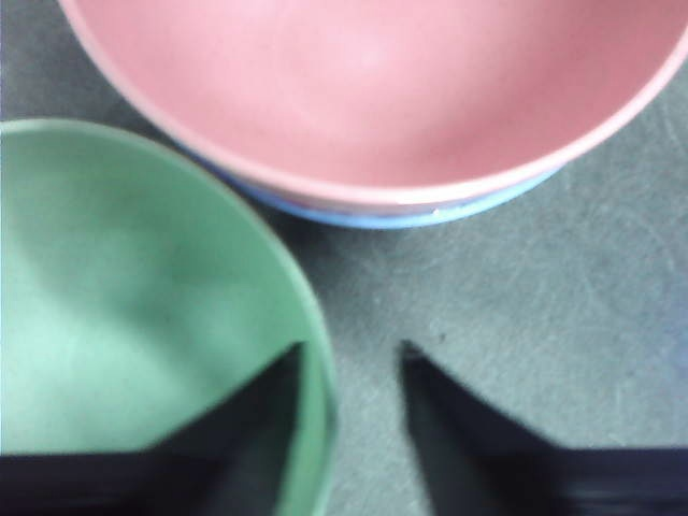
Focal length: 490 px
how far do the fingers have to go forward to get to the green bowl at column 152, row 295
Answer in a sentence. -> The forward offset of the green bowl at column 152, row 295 from the gripper's fingertips along the gripper's pointing direction is 7.1 cm.
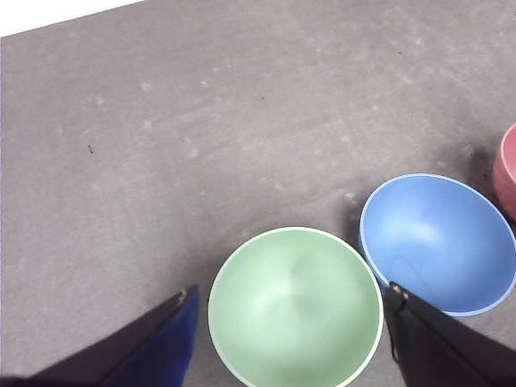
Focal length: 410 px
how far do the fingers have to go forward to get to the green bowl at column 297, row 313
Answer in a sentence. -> The forward offset of the green bowl at column 297, row 313 from the gripper's fingertips along the gripper's pointing direction is 25.1 cm.
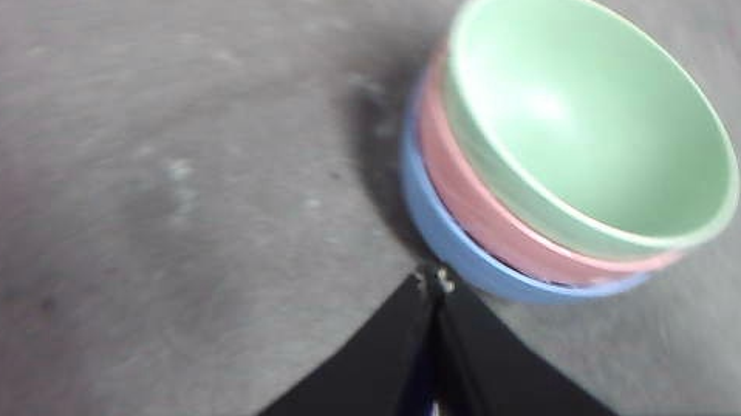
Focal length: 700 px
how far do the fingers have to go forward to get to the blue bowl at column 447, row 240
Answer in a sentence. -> The forward offset of the blue bowl at column 447, row 240 from the gripper's fingertips along the gripper's pointing direction is 18.2 cm.
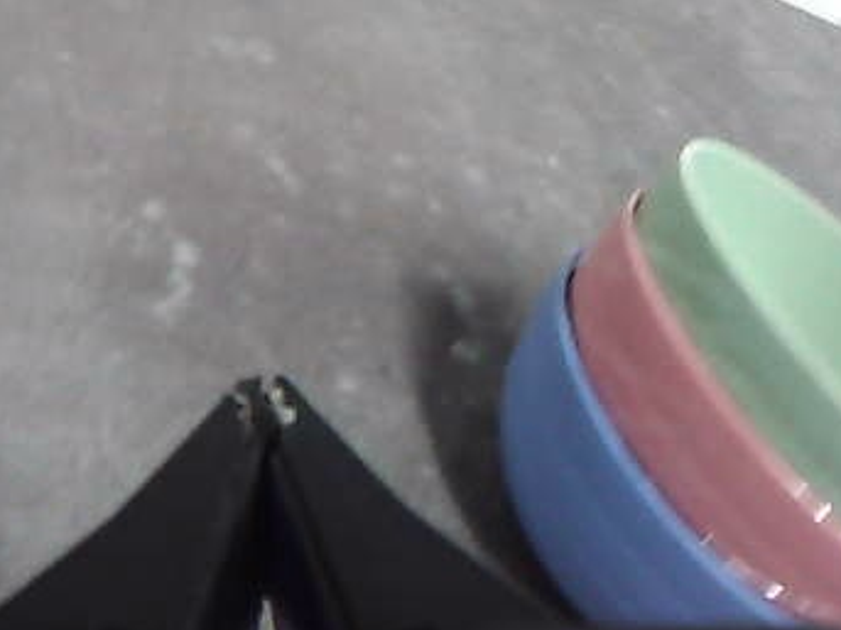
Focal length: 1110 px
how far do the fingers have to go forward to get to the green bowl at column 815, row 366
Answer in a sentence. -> The forward offset of the green bowl at column 815, row 366 from the gripper's fingertips along the gripper's pointing direction is 12.2 cm.
